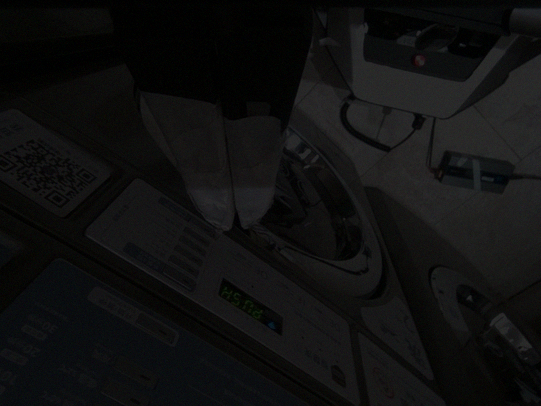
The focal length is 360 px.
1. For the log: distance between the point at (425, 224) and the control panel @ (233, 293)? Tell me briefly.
Somewhere around 112.8 centimetres.
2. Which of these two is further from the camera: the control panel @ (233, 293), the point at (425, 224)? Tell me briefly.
The point at (425, 224) is deeper.
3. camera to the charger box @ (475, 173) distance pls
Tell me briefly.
Estimated at 117.5 centimetres.
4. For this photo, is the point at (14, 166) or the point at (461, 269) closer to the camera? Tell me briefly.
Pretty sure it's the point at (14, 166).
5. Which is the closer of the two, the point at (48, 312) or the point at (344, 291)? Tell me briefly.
The point at (48, 312), by the look of it.
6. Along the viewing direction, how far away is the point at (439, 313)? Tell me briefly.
Approximately 74.1 centimetres.
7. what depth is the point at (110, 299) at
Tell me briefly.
The camera is 23.6 centimetres from the point at (110, 299).
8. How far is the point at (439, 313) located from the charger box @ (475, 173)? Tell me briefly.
62.5 centimetres
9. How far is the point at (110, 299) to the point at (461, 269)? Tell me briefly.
Best guess: 115.4 centimetres.
